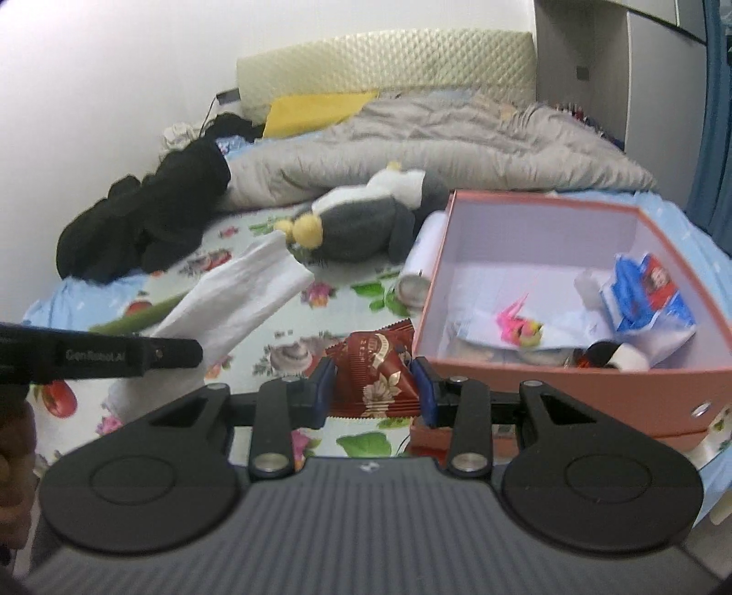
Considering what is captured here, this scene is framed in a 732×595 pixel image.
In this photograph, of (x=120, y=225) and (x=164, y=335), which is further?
(x=120, y=225)

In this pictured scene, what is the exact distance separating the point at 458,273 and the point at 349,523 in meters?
0.48

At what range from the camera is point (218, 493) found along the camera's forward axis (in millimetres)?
49

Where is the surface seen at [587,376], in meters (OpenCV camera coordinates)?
(0.144, 0.060, 0.186)

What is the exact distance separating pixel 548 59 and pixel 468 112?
1238mm

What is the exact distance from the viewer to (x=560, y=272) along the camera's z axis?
1.552 feet

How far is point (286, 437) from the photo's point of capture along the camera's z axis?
0.07 metres

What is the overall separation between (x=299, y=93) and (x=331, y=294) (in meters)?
1.75

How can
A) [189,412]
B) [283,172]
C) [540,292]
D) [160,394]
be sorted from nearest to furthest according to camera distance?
1. [189,412]
2. [160,394]
3. [540,292]
4. [283,172]

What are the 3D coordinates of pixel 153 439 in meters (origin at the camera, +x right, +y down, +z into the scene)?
(-0.049, 0.035, 0.060)

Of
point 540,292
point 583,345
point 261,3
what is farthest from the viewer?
point 261,3

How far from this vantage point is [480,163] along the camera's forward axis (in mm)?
710

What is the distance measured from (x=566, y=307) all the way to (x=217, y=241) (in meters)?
0.69

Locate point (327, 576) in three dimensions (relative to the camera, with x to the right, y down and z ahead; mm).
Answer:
(-6, 41, 35)

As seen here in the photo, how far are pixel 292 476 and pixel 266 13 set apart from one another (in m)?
2.35

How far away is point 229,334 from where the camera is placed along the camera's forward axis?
9.04 inches

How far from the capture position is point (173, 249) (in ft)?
2.08

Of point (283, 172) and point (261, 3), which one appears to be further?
point (261, 3)

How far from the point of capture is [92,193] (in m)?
1.18

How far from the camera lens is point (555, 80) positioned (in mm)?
1564

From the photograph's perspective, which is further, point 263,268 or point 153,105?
point 153,105

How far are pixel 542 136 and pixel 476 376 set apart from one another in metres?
1.01

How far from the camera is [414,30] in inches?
59.73
